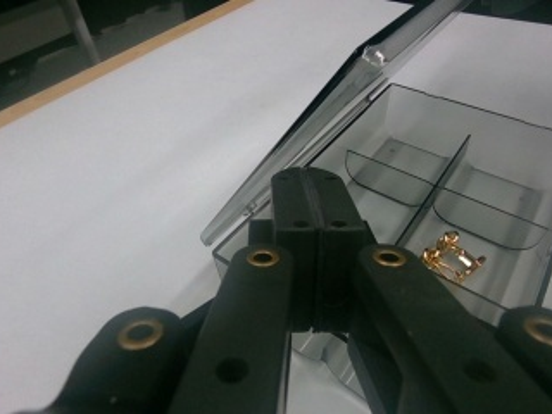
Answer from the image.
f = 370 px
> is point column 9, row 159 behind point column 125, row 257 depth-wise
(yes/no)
Yes
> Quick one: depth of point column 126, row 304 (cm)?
~20.3 cm
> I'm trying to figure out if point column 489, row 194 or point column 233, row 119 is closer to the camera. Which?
Point column 489, row 194
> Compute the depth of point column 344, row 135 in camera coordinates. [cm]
~22.8 cm
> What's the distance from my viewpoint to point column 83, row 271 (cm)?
~21.9 cm
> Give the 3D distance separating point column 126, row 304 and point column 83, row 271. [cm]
~3.9 cm
